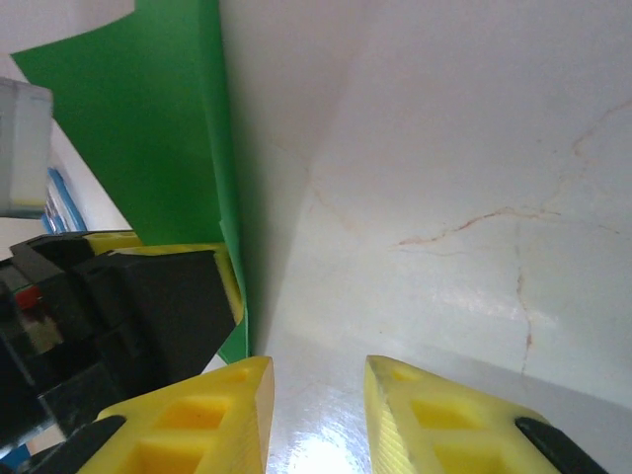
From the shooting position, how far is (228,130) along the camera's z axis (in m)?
0.168

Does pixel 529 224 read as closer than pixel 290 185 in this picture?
Yes

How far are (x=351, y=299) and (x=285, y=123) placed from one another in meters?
0.070

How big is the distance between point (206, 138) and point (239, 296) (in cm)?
7.2

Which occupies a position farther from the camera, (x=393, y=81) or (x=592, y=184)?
(x=393, y=81)

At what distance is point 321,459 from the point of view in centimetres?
20.0

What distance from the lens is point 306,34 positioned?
12.5 cm

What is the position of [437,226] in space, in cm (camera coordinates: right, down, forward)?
(3.5, -0.3, 11.1)

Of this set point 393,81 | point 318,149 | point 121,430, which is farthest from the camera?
point 318,149

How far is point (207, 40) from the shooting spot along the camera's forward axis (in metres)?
0.152

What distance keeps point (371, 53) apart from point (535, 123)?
0.049 m

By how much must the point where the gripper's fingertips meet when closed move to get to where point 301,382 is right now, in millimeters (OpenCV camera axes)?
(-7, 38, 97)

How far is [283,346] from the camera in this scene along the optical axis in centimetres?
19.3

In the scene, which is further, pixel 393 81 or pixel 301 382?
pixel 301 382

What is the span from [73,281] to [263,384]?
8.9cm

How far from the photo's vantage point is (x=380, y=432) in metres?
0.075

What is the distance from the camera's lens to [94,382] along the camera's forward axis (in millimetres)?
121

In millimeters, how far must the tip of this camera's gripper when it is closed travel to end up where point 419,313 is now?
46

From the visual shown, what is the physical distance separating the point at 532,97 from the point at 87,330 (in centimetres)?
14.6

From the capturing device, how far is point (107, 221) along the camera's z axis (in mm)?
358

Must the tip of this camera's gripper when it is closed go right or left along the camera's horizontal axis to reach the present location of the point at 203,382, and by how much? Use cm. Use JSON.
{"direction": "left", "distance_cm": 2.3}

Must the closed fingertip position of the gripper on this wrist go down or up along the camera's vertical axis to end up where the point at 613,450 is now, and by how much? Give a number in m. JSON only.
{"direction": "down", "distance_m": 0.019}

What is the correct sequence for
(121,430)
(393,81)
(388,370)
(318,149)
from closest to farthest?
(121,430) → (388,370) → (393,81) → (318,149)

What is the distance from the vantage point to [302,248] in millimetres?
159

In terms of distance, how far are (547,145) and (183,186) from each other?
15.0cm

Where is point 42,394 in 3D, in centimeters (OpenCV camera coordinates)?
(-8.0, 4.6, 11.3)

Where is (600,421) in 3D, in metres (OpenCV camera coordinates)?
(0.070, 0.045, 0.094)
